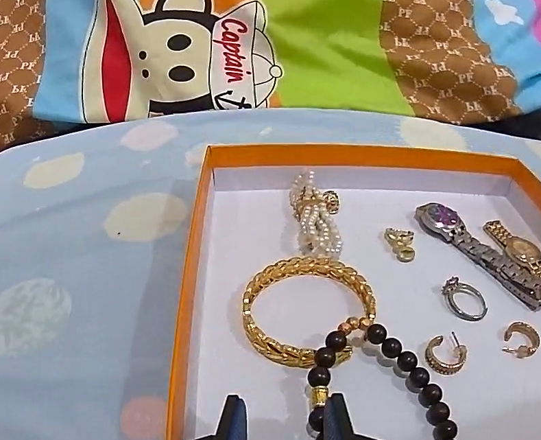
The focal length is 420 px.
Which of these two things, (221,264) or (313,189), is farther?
(313,189)

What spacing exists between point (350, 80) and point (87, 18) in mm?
301

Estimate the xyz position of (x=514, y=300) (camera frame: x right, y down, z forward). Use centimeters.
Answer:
(12.3, 3.6, 18.5)

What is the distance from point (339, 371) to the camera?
153 mm

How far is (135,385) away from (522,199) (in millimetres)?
251

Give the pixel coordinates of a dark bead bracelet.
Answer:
(394, 394)

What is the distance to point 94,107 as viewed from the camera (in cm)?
41.0

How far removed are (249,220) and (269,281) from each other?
0.052 metres

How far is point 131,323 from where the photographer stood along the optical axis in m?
0.173

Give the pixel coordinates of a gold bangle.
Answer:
[308,305]

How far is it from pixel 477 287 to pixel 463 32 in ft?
1.378

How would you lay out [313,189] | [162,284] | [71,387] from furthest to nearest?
1. [313,189]
2. [162,284]
3. [71,387]

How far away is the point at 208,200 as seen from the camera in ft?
0.765

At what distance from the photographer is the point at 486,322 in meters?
0.173

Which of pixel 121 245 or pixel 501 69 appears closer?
pixel 121 245

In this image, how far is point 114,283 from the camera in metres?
0.195

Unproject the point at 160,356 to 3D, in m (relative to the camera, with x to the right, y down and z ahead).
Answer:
(-0.045, 0.054, 0.159)

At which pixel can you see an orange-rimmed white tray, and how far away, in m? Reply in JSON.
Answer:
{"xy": [188, 291], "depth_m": 0.168}

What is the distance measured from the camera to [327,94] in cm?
44.8

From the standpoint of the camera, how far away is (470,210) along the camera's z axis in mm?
248
